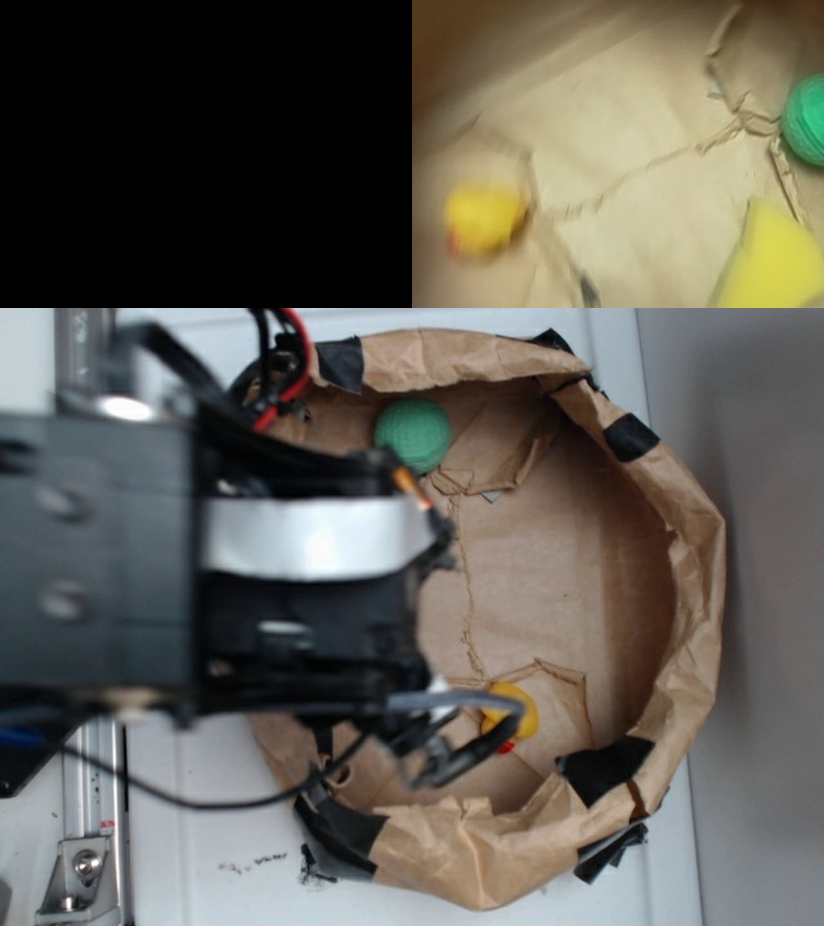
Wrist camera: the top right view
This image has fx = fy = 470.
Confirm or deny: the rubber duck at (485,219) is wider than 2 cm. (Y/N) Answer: Y
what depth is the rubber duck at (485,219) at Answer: 20.5 cm
